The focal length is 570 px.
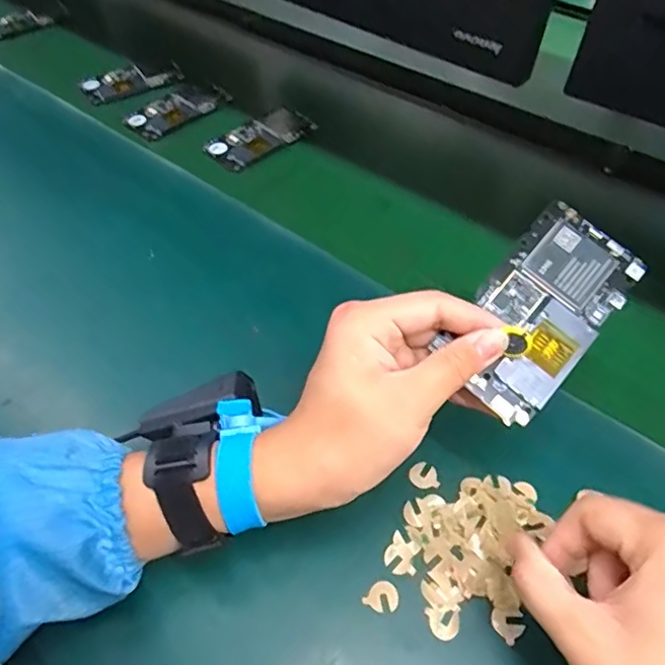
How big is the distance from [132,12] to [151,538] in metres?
0.96

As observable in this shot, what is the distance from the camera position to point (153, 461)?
11.76 inches

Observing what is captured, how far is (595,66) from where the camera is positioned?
1.772 feet

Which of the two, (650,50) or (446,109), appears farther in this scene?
(446,109)

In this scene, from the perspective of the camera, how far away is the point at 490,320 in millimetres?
302

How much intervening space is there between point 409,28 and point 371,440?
54.8 centimetres

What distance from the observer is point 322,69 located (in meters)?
0.76

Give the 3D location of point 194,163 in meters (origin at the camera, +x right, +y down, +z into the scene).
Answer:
(-0.150, -0.183, 0.616)

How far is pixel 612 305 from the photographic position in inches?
12.66

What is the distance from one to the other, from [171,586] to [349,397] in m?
0.17

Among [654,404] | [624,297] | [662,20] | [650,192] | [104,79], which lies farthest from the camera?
[104,79]

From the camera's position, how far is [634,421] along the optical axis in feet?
1.29

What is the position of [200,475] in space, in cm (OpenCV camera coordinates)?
(-6.8, 7.4, 29.3)

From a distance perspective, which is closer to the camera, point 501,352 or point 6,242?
point 501,352

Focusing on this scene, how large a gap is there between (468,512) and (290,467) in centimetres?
13.4

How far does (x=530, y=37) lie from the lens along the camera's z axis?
578 mm

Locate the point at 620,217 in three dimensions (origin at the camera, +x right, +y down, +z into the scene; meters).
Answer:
(0.329, -0.131, 0.648)

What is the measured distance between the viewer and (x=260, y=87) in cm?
82.1

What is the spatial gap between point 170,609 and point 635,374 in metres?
0.35

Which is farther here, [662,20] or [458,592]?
[662,20]

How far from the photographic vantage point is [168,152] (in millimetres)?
631

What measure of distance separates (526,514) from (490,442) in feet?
0.18

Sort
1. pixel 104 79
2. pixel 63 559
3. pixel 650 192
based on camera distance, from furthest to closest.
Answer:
pixel 104 79 > pixel 650 192 > pixel 63 559
